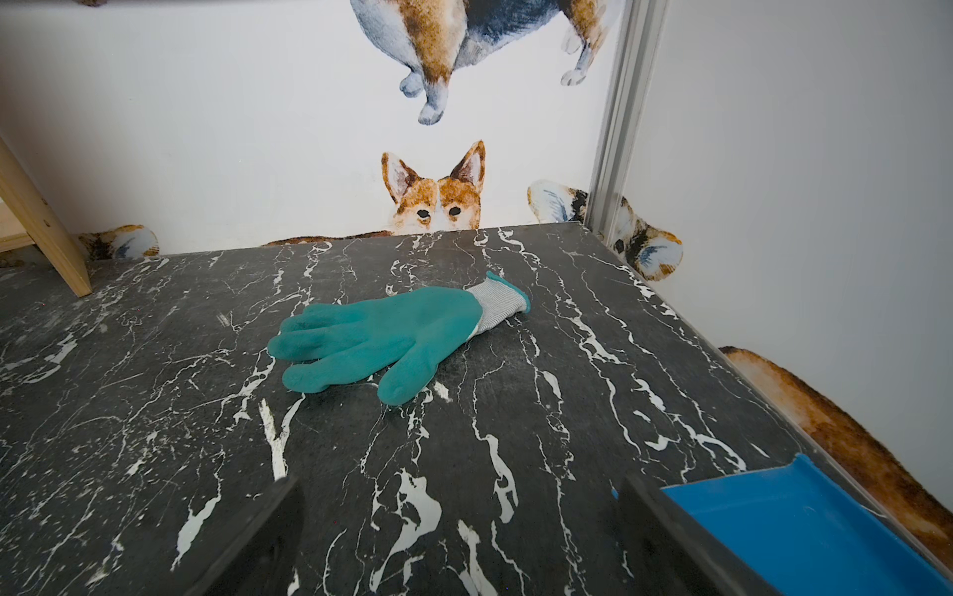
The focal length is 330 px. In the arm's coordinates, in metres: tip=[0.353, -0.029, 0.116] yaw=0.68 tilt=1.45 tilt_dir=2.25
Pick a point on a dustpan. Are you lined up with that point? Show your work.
Dustpan: at (804, 531)
Where the gripper would land if it went straight down: below the picture
Gap right in the picture ≈ 0.183 m
Gap up in the picture ≈ 0.037 m
Picture right, in the arm's axes = (cos(yaw), sin(yaw)) = (cos(0.68), sin(0.68)) = (0.778, 0.629)
Picture up, in the arm's axes = (-sin(yaw), cos(yaw)) = (-0.629, 0.778)
Move = gap right * picture right + gap up * picture up = 0.183 * (0.778, 0.629) + 0.037 * (-0.629, 0.778) = (0.119, 0.144) m
Target = tip + move = (0.353, -0.029) + (0.119, 0.144) = (0.472, 0.115) m
Distance to move = sqrt(0.119^2 + 0.144^2) = 0.187 m
Lined up (within 0.02 m)? 0.187 >= 0.02, so no
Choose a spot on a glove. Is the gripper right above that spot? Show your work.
Glove: at (391, 335)
Where the gripper would land if it went straight down: below the picture
Gap right in the picture ≈ -0.064 m
Gap up in the picture ≈ 0.172 m
Picture right, in the arm's axes = (cos(yaw), sin(yaw)) = (cos(0.68), sin(0.68)) = (0.778, 0.629)
Picture up, in the arm's axes = (-sin(yaw), cos(yaw)) = (-0.629, 0.778)
Move = gap right * picture right + gap up * picture up = -0.064 * (0.778, 0.629) + 0.172 * (-0.629, 0.778) = (-0.158, 0.094) m
Target = tip + move = (0.353, -0.029) + (-0.158, 0.094) = (0.195, 0.065) m
Distance to move = sqrt((-0.158)^2 + 0.094^2) = 0.184 m
Lined up (within 0.02 m)? 0.184 >= 0.02, so no
